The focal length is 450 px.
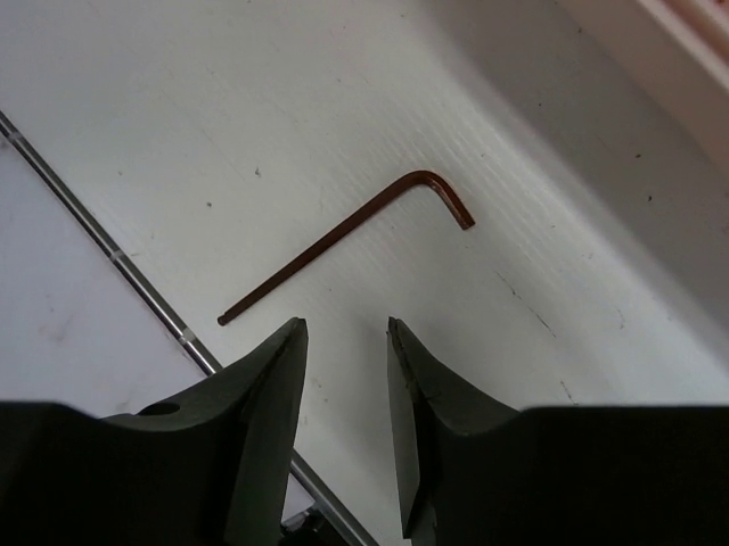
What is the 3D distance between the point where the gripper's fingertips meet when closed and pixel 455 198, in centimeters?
7.9

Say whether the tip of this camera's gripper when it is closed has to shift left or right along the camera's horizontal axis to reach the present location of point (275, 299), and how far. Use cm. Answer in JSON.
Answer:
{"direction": "left", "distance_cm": 4.1}

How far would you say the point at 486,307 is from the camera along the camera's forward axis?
19.9 cm

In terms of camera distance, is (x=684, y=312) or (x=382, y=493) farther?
(x=382, y=493)

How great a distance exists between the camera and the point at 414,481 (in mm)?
76

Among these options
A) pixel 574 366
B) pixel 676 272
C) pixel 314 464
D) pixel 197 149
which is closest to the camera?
pixel 676 272

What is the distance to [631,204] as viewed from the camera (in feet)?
0.557

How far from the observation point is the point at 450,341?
0.687 feet

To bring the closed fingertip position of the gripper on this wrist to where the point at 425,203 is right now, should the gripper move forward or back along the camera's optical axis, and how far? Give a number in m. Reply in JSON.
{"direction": "forward", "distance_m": 0.047}

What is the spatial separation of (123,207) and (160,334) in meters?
0.077

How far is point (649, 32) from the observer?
0.151 meters

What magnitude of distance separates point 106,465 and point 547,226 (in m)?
0.176

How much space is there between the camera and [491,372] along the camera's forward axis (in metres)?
0.206

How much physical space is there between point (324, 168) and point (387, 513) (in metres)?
0.190

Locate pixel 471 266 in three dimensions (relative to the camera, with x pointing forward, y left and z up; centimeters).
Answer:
(19.7, -4.7, 0.6)

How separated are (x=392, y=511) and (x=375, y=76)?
22.4cm

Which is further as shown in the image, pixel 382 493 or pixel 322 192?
pixel 382 493

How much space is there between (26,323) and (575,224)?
34.5 centimetres

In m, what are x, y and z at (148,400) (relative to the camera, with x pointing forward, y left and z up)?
(0.284, 0.138, -0.078)

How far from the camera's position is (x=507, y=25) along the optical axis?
6.60 inches

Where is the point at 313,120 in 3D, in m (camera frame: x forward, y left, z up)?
(0.203, 0.023, 0.073)

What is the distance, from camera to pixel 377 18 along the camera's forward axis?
18.2 cm

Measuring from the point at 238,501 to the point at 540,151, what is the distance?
16.2 cm

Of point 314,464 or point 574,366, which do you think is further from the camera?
point 314,464

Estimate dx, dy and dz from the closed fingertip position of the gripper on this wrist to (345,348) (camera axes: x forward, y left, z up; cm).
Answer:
(8.0, 0.3, -1.9)

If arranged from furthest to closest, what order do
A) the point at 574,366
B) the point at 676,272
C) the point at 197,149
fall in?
the point at 197,149 → the point at 574,366 → the point at 676,272

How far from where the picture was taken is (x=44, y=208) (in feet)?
0.884
